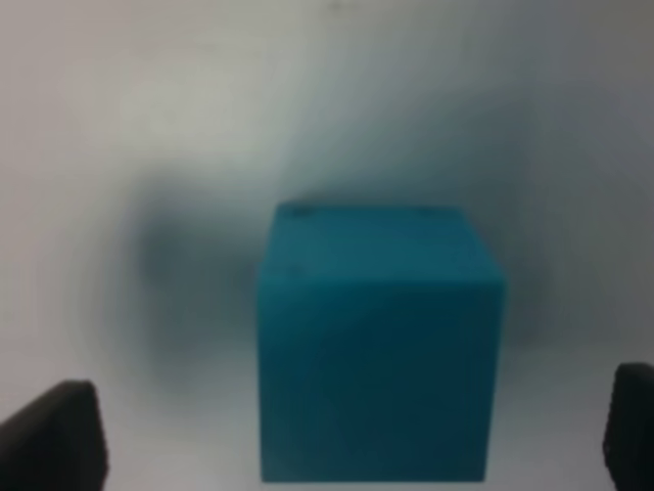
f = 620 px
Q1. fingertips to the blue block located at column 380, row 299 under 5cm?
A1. yes

